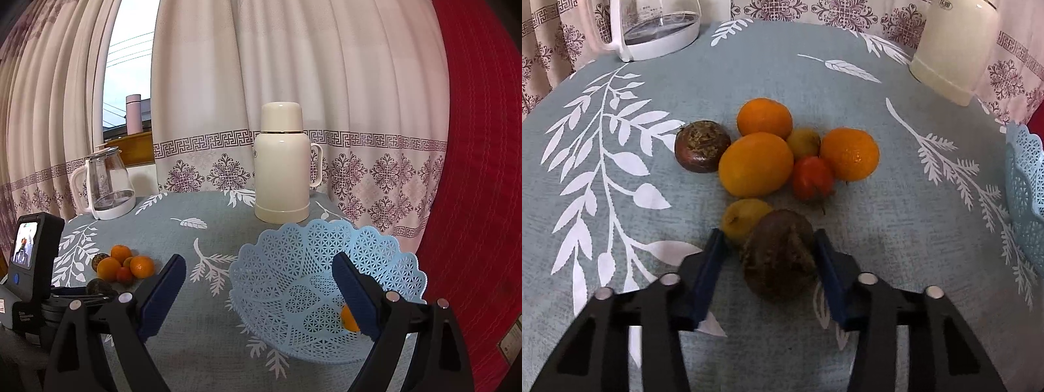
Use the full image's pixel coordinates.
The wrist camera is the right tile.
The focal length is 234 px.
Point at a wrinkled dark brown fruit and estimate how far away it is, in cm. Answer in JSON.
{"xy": [779, 255], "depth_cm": 9.1}
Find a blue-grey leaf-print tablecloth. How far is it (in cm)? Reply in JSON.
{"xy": [902, 232], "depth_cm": 13.1}
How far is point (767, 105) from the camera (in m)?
0.15
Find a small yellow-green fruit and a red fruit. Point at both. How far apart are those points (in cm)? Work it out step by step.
Small yellow-green fruit: at (745, 219), depth ≈ 11.4 cm
Red fruit: at (811, 179), depth ≈ 13.2 cm
Difference in the image plane ≈ 4.1 cm
Depth difference = 13.2 - 11.4 = 1.8 cm
Total distance = √(difference in the image plane² + depth difference²) = √(4.1² + 1.8²) = 4.5 cm
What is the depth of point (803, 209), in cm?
14.1
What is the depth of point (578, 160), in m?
0.16
